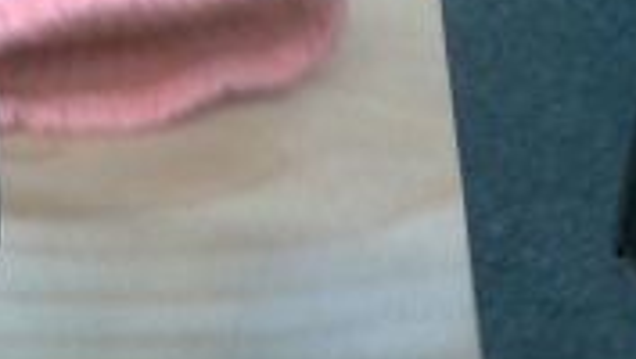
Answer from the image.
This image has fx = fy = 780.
(1) Along the viewing direction, how far away is point column 609, row 102? Tell me briefly.
Solution: The depth is 108.8 centimeters.
(2) Looking at this photo, what's the depth of point column 59, row 188? Tell me briefly.
Solution: It's about 17.5 centimeters away.
(3) depth from camera for point column 501, row 177
Tell me briefly.
Solution: 99.1 centimeters.
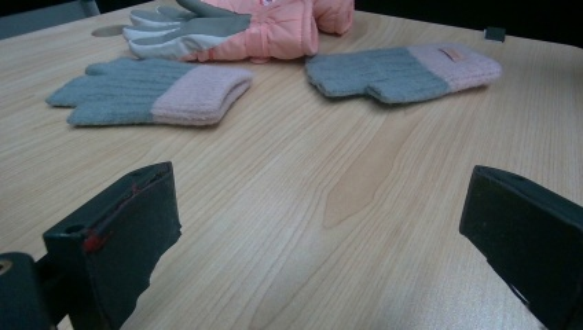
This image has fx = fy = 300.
(4) Along the viewing direction, how far away is point column 547, row 180? Tell me briefly.
Solution: The depth is 17.8 centimeters.
(5) Looking at this photo, what's the depth of point column 33, row 205? Tell me briefly.
Solution: It's about 16.5 centimeters away.
(6) depth from camera for point column 208, row 134
Tell me briefly.
Solution: 21.5 centimeters.
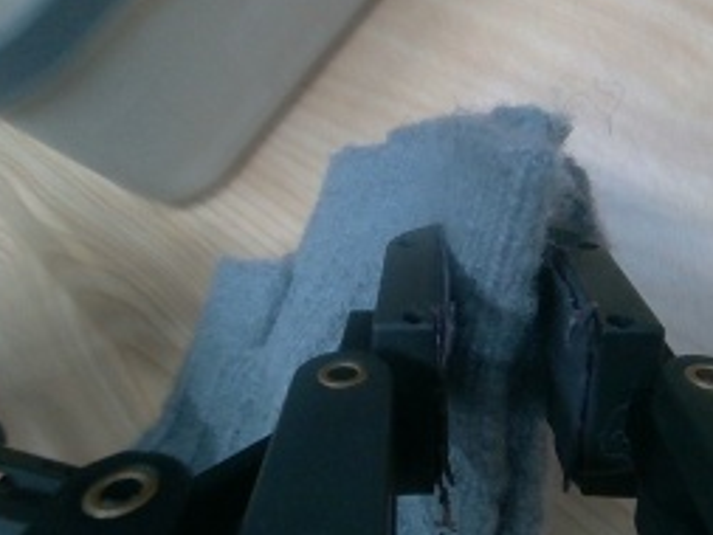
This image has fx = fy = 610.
(7) Along the viewing direction, how far away is point column 325, row 325? Tell me briefly.
Solution: The depth is 14.2 centimeters.
(8) Looking at this photo, what's the depth of point column 393, row 125? Tell me briefly.
Solution: It's about 21.0 centimeters away.
(9) depth from camera for point column 269, row 130
Tell me briefly.
Solution: 23.7 centimeters.
